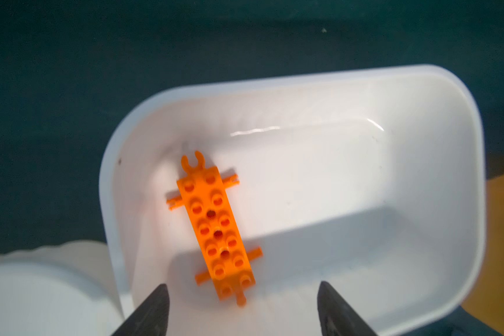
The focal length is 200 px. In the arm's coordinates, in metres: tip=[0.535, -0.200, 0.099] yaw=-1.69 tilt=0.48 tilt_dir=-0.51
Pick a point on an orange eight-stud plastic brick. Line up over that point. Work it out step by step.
Orange eight-stud plastic brick: pixel (203, 186)
Spot straight below the gripper: (229, 240)
Error right in the picture: about -0.019 m
Error up in the picture: about 0.039 m
Picture right, in the arm's axes = (cos(yaw), sin(yaw)) = (cos(-1.69), sin(-1.69)) = (-0.119, -0.993)
Picture up, in the arm's axes = (-sin(yaw), cos(yaw)) = (0.993, -0.119)
Move = error right * picture right + error up * picture up = -0.019 * (-0.119, -0.993) + 0.039 * (0.993, -0.119) = (0.041, 0.014) m
Target = tip + move = (0.535, -0.200) + (0.041, 0.014) = (0.576, -0.186) m
Distance to move = sqrt(0.041^2 + 0.014^2) = 0.043 m
Lined up already (within 0.02 m)? 0.043 >= 0.02, so no
